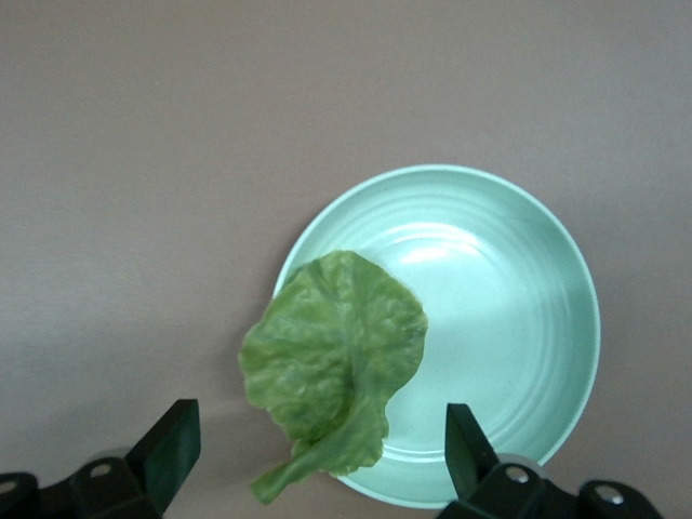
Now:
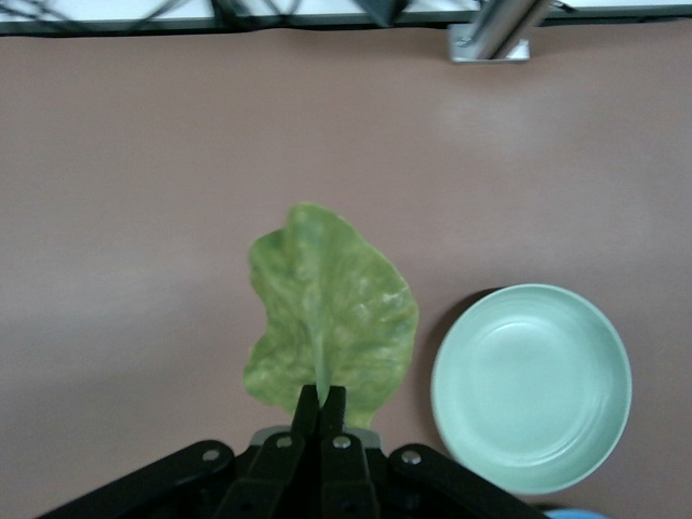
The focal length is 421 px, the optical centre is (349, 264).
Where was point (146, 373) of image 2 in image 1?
out of view
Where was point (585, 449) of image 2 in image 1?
[543, 417]
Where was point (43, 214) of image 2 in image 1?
out of view
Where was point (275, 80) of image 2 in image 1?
out of view
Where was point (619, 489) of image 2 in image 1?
[600, 466]
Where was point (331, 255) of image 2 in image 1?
moved
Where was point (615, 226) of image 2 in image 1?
[556, 70]
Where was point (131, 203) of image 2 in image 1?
out of view
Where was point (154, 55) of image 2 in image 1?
out of view
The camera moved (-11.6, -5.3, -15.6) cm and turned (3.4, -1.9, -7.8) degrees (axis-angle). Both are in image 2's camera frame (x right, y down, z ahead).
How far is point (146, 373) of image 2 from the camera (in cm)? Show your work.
Same point in image 1: out of view, so can't triangulate
Depth by eye ≈ 38.8 cm
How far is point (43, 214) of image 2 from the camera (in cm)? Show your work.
Same point in image 1: out of view, so can't triangulate
Depth by eye ≈ 38.9 cm
